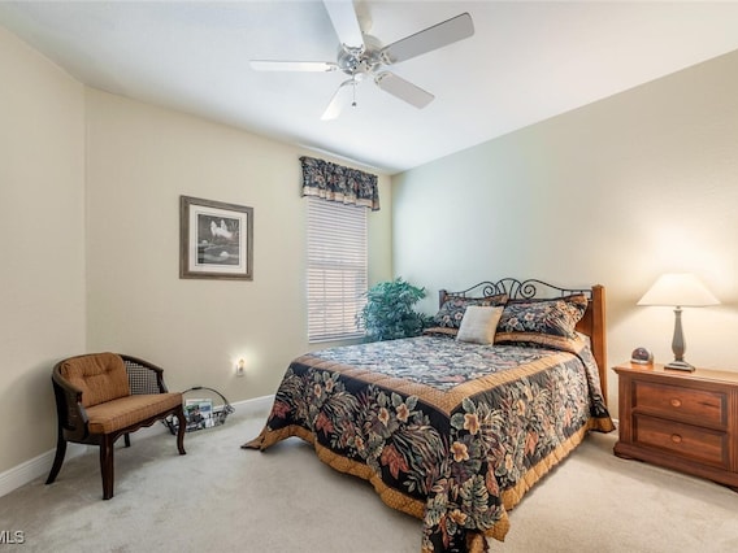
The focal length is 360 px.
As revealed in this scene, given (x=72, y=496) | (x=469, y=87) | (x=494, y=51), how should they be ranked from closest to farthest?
1. (x=72, y=496)
2. (x=494, y=51)
3. (x=469, y=87)

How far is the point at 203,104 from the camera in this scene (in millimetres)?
3070

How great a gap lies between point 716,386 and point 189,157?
4.32 meters

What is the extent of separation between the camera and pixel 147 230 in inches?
118

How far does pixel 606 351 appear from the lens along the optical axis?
3.18 meters

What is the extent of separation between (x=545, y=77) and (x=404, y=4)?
1385 millimetres

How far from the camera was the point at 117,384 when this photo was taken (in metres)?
2.56

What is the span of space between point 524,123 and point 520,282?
159 centimetres

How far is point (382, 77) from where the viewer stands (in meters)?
2.22

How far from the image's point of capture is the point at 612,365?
3.15 m

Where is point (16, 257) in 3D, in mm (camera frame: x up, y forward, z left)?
(122, 2178, 2272)

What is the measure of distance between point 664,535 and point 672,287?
1536mm

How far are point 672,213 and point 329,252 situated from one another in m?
3.22

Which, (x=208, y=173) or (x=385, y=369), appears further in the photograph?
(x=208, y=173)

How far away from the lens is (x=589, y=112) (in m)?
3.31

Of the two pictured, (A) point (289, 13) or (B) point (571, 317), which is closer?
(A) point (289, 13)

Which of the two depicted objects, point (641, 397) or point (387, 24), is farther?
point (641, 397)

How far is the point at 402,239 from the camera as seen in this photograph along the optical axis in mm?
5008

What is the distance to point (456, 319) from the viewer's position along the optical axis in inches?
145

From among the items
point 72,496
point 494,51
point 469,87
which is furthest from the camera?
point 469,87

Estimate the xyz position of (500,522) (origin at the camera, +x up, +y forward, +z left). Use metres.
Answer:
(-1.10, 1.63, -0.58)

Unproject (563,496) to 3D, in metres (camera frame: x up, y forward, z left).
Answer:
(-1.27, 2.13, -1.12)

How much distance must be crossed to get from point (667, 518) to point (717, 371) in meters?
1.18
